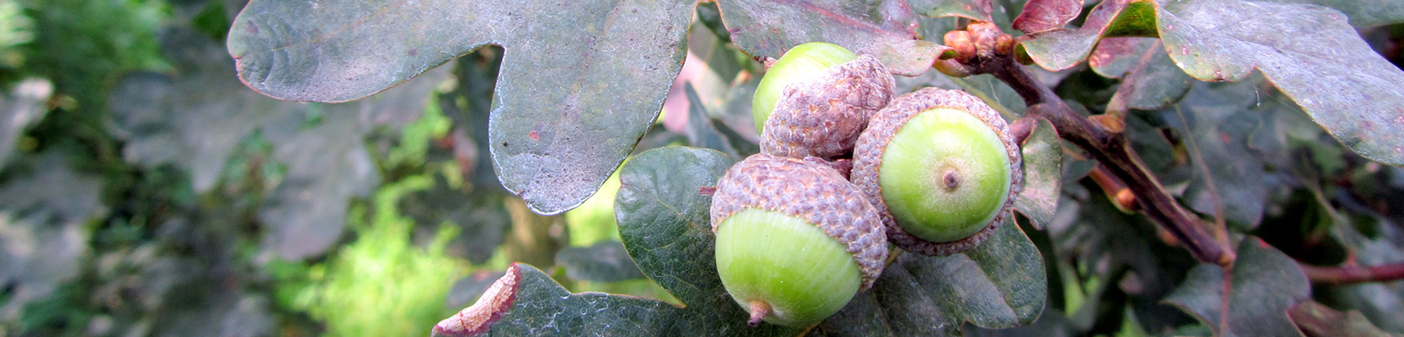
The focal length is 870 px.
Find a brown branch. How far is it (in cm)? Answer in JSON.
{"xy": [1103, 152], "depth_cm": 11.6}
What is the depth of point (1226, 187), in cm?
14.6
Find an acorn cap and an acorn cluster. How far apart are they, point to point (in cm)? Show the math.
Acorn cap: pixel (886, 133), depth ≈ 9.1 cm
Acorn cluster: pixel (853, 182), depth ≈ 9.5 cm
Difference in the image plane ≈ 0.6 cm
Depth difference = 9.5 − 9.1 = 0.4 cm
Total distance = √(difference in the image plane² + depth difference²) = √(0.6² + 0.4²) = 0.7 cm
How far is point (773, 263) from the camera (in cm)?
8.6
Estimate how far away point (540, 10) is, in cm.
10.6
